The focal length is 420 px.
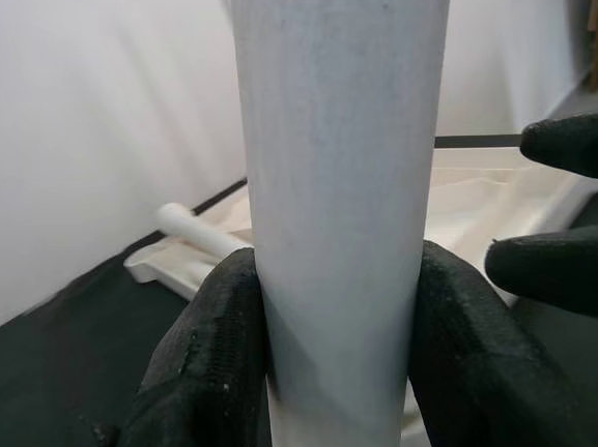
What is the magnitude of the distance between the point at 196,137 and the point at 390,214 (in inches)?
32.62

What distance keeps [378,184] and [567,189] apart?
1.261ft

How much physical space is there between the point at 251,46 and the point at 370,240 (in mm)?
35

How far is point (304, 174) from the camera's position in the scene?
6.4 cm

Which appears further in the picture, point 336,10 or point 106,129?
point 106,129

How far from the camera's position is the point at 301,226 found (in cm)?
6.8

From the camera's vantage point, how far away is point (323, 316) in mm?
73

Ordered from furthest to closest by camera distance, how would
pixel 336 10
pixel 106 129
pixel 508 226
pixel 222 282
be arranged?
pixel 106 129 > pixel 508 226 > pixel 222 282 > pixel 336 10

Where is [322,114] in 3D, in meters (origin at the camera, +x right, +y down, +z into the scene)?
(0.003, -0.016, 0.061)

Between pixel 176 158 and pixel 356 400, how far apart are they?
2.679ft

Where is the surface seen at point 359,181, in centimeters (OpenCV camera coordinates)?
(0.9, -0.6, 6.4)

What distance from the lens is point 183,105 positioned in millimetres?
821

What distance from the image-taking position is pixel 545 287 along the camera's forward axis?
101 millimetres

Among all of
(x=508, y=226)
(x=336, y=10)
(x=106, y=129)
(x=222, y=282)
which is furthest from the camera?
(x=106, y=129)

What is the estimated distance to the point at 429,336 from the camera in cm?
7.1

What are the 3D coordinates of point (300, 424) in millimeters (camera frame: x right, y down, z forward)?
(0, 41, 85)

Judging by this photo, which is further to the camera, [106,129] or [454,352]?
[106,129]

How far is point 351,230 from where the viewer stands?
0.217 ft

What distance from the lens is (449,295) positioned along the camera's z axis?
2.80 inches

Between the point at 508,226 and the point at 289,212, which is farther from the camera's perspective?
the point at 508,226

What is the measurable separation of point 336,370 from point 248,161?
0.134 feet

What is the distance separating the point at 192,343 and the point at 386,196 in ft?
0.12

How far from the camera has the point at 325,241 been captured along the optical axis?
0.07 m
